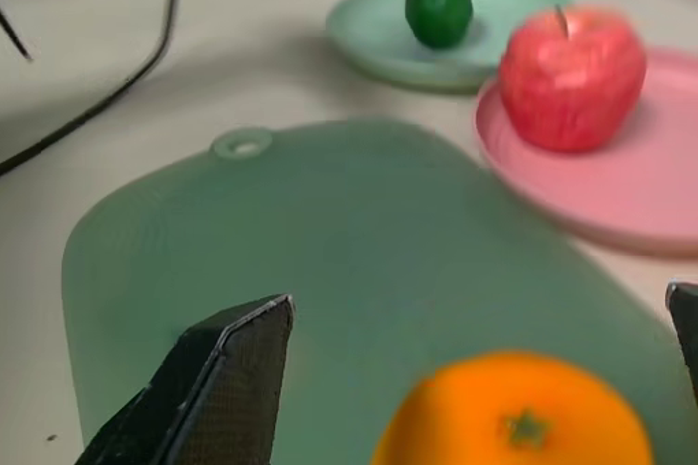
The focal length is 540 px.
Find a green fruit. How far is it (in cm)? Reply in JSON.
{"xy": [440, 11], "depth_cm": 38.1}
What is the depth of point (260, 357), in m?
0.082
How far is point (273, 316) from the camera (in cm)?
8.9
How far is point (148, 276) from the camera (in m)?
0.248
